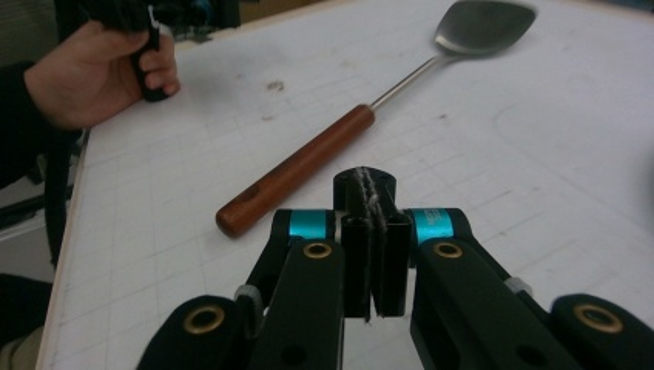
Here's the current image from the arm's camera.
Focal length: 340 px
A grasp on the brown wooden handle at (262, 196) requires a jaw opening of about 1.7 centimeters.
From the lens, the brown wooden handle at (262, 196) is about 18.9 centimeters away.
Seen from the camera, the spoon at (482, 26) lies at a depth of 31.2 centimeters.
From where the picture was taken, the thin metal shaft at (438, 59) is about 31.1 centimeters away.
